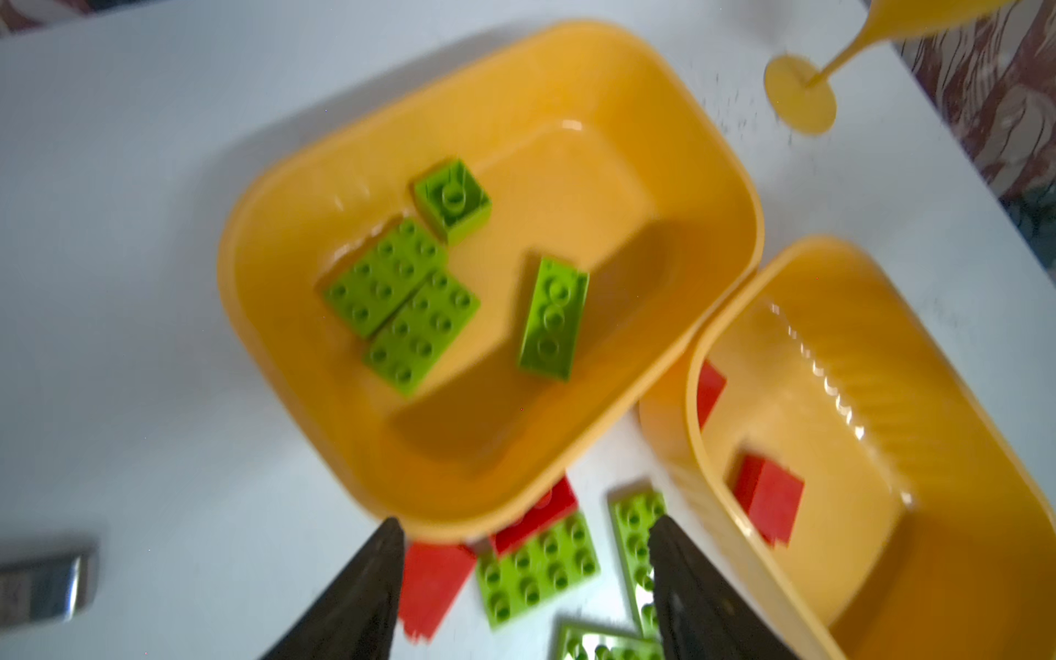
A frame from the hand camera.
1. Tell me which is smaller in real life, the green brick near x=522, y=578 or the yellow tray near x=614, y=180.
The green brick.
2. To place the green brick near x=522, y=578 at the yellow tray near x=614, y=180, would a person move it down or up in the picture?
Up.
